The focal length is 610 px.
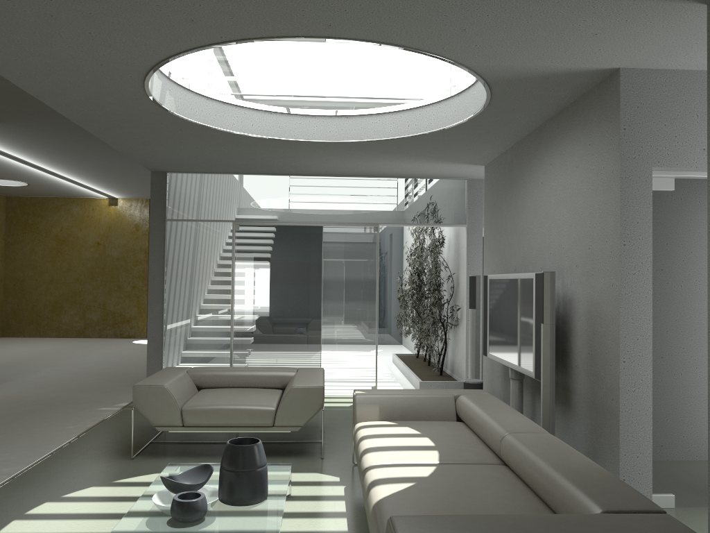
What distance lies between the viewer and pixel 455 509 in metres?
2.59

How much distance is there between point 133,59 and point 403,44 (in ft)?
5.32

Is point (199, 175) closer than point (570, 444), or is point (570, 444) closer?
point (570, 444)

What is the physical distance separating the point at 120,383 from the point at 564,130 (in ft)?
21.1

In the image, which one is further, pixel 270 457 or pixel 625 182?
pixel 270 457

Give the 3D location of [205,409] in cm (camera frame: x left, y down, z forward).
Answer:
(115, 110, 475)

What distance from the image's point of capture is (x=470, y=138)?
5.58 meters

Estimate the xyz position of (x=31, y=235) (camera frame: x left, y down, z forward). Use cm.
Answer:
(757, -72, 1438)

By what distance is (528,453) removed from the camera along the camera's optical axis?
295 centimetres

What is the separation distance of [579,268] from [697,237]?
29.3 inches

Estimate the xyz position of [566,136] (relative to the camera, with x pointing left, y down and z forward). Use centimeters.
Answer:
(-156, -96, 455)

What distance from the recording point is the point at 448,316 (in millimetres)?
8738

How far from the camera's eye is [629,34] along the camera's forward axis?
323 centimetres

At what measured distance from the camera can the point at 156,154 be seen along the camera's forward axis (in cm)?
647

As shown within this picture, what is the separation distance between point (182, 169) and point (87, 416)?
9.76 ft

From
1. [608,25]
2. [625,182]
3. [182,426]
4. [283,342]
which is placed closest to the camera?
[608,25]

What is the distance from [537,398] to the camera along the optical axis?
16.7 feet

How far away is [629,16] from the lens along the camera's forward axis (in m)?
3.01

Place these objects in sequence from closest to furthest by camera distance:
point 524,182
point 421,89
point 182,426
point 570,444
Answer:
1. point 570,444
2. point 182,426
3. point 421,89
4. point 524,182

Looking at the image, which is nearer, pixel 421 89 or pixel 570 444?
pixel 570 444

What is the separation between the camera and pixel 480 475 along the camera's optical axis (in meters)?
3.07

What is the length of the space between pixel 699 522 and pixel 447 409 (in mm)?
1641

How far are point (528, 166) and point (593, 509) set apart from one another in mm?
3654
